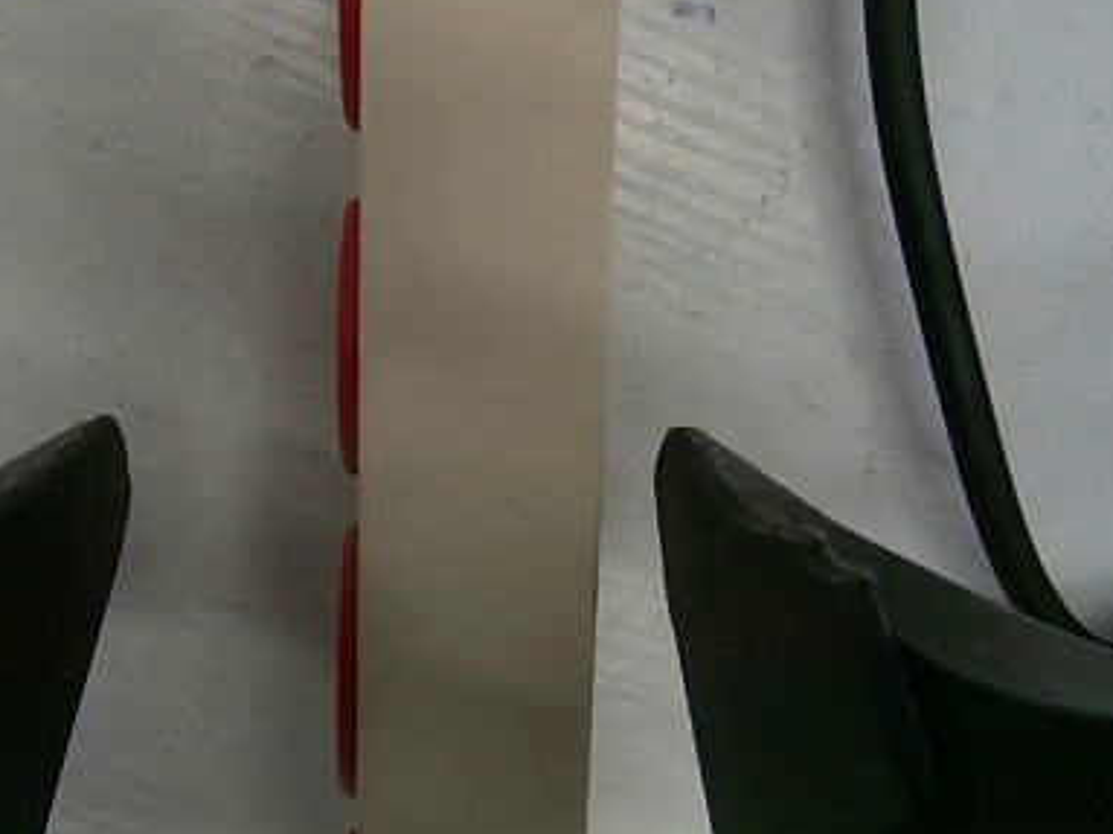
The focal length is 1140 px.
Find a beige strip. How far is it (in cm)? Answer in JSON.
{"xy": [495, 50], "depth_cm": 12.3}
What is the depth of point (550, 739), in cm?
13.5
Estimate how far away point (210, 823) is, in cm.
18.4
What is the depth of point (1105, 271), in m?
0.179
